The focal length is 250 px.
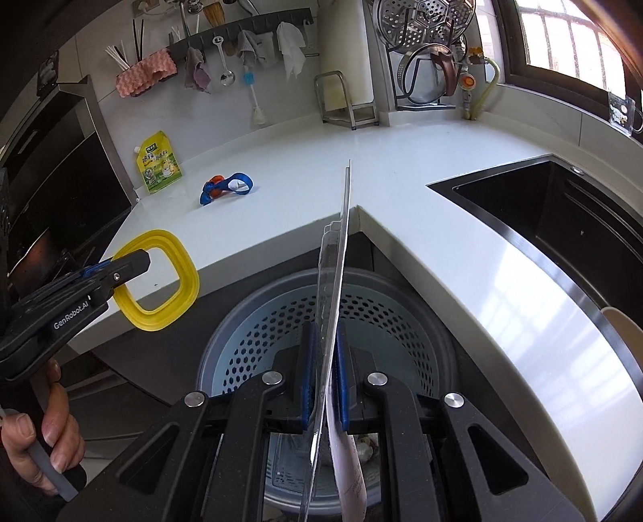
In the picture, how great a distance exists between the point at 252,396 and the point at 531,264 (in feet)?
0.750

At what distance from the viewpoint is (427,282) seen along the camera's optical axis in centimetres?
19.2

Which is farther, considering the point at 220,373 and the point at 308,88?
the point at 308,88

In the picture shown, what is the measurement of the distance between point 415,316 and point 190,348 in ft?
1.011

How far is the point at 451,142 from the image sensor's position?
1.292 feet

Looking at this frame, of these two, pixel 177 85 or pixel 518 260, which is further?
pixel 177 85

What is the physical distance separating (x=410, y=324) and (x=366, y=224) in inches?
4.79

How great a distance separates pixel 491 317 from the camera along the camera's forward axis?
139 mm

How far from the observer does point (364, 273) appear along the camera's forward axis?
0.916 ft

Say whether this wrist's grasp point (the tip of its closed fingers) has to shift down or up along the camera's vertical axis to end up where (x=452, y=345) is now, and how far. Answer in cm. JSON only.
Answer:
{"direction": "down", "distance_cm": 2.9}

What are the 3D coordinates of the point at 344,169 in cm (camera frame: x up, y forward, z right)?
(16.1, 35.7, 3.3)

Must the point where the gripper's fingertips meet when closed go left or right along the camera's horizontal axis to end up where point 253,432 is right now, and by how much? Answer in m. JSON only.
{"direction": "left", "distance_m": 0.020}

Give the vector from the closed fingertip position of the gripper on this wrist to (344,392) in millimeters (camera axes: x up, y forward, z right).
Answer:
(-3, -54, 6)

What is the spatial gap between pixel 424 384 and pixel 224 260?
26.2cm

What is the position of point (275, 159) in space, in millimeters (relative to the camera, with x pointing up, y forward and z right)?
(245, 483, -101)

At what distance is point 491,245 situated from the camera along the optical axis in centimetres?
18.5

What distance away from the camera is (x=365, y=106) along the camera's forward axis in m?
0.512

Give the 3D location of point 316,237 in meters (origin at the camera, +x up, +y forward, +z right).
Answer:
(0.042, 0.279, -0.007)

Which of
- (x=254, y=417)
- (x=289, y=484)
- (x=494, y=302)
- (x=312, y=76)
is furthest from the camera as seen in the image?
(x=312, y=76)

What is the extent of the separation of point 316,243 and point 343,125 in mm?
500

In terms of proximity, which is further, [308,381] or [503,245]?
[503,245]

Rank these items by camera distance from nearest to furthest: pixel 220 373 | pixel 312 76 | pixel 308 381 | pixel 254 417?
1. pixel 254 417
2. pixel 308 381
3. pixel 220 373
4. pixel 312 76

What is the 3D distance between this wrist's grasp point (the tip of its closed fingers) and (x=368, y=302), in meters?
0.183

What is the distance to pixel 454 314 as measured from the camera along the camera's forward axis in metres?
0.166

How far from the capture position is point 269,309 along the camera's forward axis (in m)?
0.312

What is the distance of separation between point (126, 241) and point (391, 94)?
0.698m

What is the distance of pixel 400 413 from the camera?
0.200ft
